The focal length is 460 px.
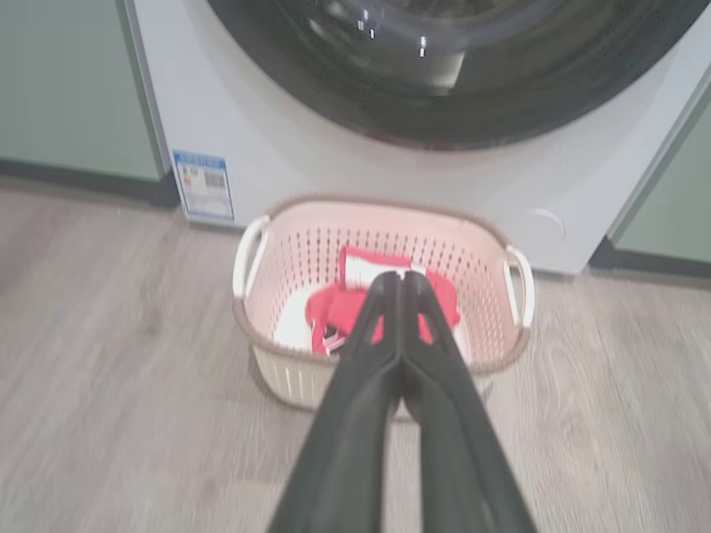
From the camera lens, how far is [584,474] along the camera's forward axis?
1.684ft

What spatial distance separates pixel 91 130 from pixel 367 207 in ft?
1.273

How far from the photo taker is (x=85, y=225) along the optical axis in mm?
763

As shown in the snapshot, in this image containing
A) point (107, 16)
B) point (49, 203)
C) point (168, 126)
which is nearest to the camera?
point (107, 16)

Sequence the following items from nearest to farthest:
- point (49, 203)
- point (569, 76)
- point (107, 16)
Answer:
point (569, 76) < point (107, 16) < point (49, 203)

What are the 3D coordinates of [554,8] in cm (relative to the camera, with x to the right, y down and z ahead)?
(20.2, -26.5, 43.8)

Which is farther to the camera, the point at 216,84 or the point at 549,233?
the point at 549,233

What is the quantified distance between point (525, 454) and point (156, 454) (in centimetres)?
41.9

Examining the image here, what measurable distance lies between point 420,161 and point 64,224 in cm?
56.7

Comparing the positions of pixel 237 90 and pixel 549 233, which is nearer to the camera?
pixel 237 90

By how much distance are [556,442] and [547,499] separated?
73 mm

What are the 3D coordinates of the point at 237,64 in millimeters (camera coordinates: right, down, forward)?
(-131, -229, 532)

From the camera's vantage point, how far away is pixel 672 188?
0.572m

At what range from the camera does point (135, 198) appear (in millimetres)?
785

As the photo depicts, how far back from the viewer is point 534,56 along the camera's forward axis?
17.39 inches

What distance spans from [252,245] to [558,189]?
398mm

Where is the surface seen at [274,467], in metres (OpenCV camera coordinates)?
(-0.086, 0.218, 0.512)

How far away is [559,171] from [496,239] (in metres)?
0.123

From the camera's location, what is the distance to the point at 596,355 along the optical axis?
63.7 centimetres

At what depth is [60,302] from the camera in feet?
2.151

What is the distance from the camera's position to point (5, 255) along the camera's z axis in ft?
2.331

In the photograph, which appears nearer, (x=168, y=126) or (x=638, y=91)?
(x=638, y=91)

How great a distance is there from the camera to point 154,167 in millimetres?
684
